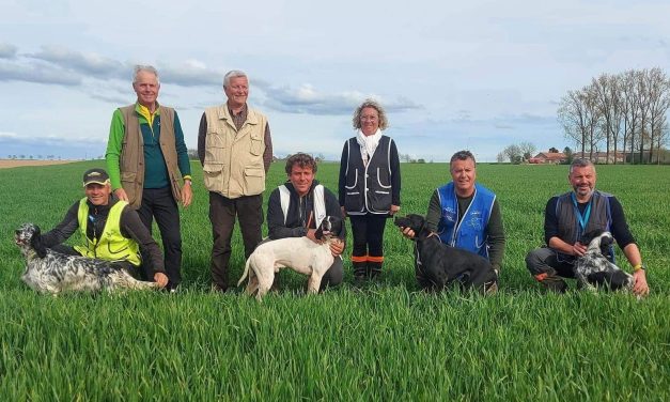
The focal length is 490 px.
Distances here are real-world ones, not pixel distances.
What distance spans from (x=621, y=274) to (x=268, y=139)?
14.6 ft

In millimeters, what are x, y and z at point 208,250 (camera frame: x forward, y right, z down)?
(8281, -2117, 834)

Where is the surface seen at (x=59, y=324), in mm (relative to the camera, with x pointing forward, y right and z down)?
(3859, -2157, 966)

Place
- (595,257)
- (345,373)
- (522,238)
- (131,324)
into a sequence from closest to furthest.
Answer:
(345,373), (131,324), (595,257), (522,238)

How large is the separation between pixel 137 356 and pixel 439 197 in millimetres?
3952

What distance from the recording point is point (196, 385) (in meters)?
2.98

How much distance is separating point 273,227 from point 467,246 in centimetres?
238

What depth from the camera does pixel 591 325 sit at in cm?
410

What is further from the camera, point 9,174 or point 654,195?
point 9,174

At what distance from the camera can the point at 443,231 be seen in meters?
6.12

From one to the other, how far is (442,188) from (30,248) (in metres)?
4.62

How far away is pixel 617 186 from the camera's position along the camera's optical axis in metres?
25.7

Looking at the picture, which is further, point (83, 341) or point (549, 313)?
point (549, 313)

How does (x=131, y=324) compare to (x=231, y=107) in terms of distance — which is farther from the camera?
(x=231, y=107)

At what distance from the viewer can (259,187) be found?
6.39 metres

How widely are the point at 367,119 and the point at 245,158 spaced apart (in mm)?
1692

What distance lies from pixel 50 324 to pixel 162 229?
101 inches

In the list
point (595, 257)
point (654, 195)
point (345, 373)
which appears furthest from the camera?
point (654, 195)

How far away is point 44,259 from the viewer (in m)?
5.07

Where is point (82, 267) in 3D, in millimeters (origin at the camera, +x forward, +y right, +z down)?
(5000, -2556, 677)

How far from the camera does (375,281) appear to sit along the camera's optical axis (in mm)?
6742

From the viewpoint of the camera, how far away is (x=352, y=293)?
16.4ft

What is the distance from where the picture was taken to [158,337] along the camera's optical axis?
3.71m
